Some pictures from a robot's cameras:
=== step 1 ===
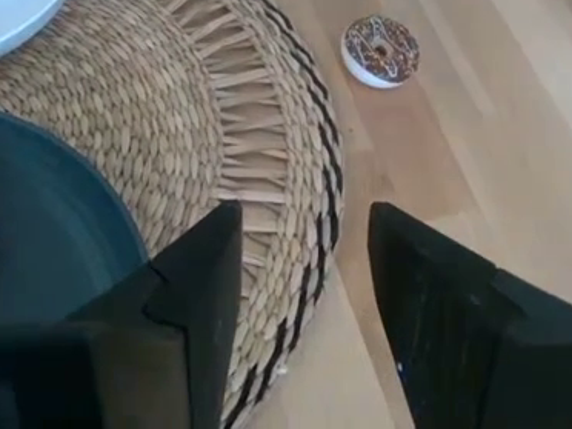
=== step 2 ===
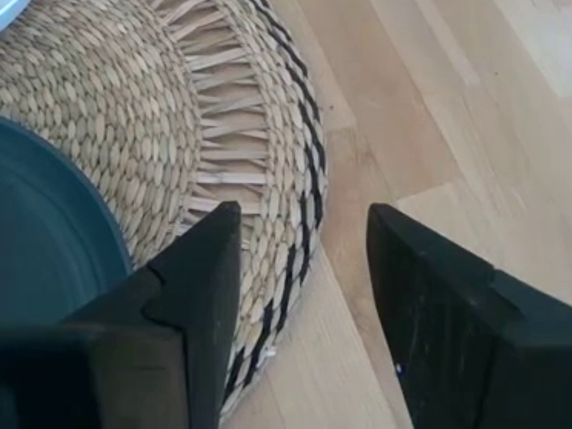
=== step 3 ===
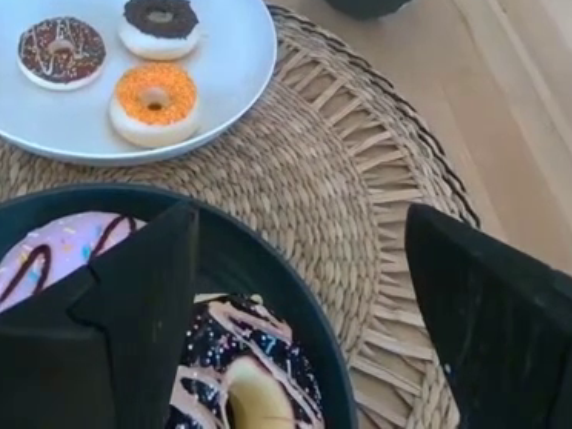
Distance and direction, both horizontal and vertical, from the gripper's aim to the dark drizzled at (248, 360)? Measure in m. left 0.016 / down 0.075
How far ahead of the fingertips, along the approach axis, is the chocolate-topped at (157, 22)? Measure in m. 0.216
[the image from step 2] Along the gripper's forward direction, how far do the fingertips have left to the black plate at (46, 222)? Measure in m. 0.091
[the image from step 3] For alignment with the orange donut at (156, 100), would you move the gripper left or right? left
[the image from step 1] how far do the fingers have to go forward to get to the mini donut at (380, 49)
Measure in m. 0.213
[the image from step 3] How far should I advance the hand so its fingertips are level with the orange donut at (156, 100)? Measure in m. 0.170
